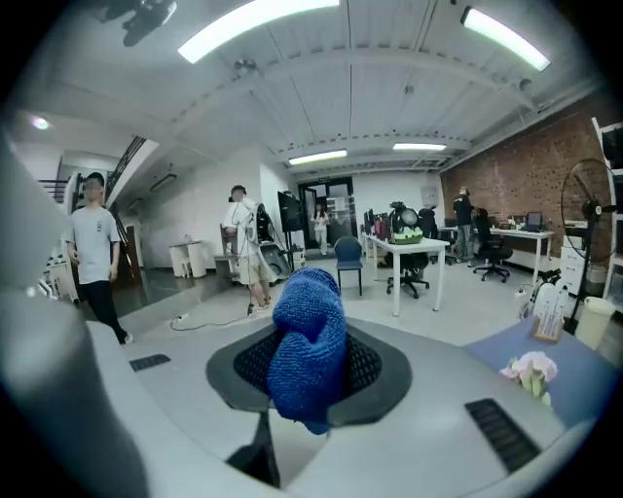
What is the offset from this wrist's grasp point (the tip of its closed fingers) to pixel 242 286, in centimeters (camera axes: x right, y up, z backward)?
(-140.1, -79.3, -267.1)

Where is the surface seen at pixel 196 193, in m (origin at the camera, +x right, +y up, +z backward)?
(-2.718, 1.224, -2.822)

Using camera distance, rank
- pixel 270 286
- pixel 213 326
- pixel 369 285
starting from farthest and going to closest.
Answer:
1. pixel 270 286
2. pixel 369 285
3. pixel 213 326

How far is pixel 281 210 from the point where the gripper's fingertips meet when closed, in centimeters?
254.0

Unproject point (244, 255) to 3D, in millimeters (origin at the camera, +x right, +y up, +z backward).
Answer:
(-786, -120, -1632)

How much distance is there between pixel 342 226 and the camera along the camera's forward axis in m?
4.85

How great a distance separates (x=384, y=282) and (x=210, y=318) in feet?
8.93

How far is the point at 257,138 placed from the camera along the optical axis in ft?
7.86

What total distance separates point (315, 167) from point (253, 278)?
11.344ft

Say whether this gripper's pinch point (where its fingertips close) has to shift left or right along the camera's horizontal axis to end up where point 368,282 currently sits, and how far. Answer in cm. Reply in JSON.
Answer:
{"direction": "right", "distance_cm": 99.9}

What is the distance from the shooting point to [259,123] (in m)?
1.97

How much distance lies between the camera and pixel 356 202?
457.4 cm

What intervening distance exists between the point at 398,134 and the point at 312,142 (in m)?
1.91

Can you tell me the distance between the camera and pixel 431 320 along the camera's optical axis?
117.8 cm

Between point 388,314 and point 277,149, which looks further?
point 277,149

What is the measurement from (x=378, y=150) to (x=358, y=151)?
0.52 metres

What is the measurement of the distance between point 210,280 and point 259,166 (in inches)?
91.57

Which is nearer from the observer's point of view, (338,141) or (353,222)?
(338,141)

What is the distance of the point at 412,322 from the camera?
4.070 ft

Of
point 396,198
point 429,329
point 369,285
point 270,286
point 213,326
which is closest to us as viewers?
point 429,329

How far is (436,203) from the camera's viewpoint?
389.9 cm

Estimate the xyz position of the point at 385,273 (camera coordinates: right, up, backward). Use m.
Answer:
(1.483, -0.577, -2.732)

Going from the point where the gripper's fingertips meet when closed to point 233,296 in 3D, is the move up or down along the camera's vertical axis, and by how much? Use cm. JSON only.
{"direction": "down", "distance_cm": 85.2}

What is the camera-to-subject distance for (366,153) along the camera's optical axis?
10.960ft

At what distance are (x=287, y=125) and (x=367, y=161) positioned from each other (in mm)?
2311

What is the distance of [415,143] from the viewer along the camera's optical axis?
2.21 meters

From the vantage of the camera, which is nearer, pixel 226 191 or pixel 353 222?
pixel 226 191
